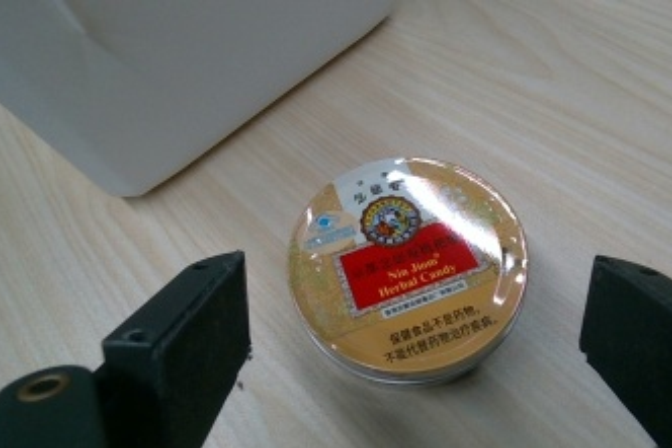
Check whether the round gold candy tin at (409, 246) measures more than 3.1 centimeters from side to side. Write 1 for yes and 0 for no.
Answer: 1
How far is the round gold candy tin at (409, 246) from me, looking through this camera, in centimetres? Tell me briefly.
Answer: About 12.9 centimeters.
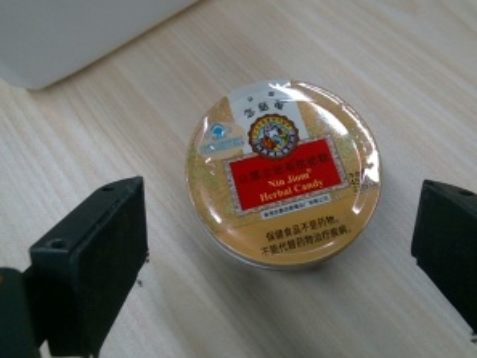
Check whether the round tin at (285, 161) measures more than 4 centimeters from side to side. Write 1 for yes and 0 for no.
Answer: 1
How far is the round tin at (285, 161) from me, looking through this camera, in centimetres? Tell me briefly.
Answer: About 12.6 centimeters.
